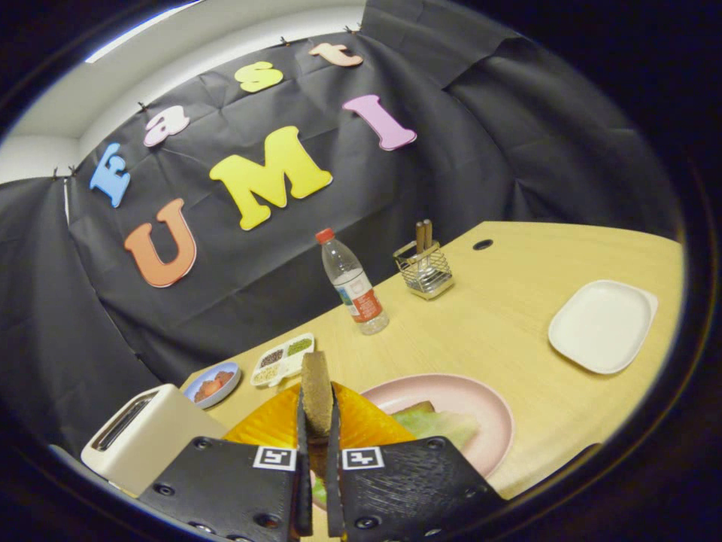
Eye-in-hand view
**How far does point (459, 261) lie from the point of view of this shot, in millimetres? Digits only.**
573

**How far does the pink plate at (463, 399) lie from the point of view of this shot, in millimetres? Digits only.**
193

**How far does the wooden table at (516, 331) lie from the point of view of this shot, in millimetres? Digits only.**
263

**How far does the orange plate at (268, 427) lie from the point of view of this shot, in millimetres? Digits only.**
78

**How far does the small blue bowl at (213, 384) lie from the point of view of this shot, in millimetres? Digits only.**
463

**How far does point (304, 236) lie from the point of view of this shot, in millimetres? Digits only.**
779

